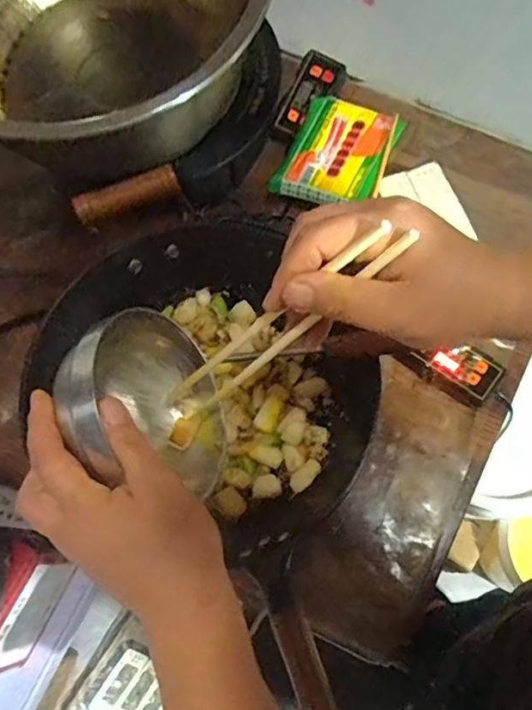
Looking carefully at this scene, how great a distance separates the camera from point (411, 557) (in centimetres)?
59.4

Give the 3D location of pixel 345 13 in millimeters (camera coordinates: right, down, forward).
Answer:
(224, -900, 1632)

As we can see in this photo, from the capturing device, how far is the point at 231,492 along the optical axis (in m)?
0.538

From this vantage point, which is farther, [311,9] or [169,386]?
[311,9]

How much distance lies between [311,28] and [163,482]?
5.628ft

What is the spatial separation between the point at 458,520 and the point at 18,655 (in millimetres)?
808

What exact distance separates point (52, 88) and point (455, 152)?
51.7 cm

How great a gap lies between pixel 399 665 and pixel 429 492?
0.198 m

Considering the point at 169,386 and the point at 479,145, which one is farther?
the point at 479,145

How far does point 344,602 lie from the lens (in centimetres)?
59.4

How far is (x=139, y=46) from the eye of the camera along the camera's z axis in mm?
895

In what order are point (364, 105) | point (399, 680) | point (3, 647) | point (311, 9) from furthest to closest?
point (311, 9), point (3, 647), point (364, 105), point (399, 680)

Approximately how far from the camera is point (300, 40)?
175.1 centimetres

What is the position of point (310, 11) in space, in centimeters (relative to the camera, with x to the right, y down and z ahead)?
(13.2, -92.3, 167.5)

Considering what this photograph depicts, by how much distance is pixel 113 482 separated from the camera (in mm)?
330

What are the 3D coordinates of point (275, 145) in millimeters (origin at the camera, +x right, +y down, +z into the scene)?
(16, -269, 781)

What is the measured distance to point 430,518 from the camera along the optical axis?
60.8cm

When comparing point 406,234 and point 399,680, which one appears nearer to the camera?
point 406,234

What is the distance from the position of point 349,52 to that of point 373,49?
7.0 centimetres

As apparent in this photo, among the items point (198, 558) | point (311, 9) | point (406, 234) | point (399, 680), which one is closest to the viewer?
point (406, 234)

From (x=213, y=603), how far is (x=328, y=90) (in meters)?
0.697

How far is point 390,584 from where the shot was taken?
592 millimetres

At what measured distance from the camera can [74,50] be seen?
2.483 feet
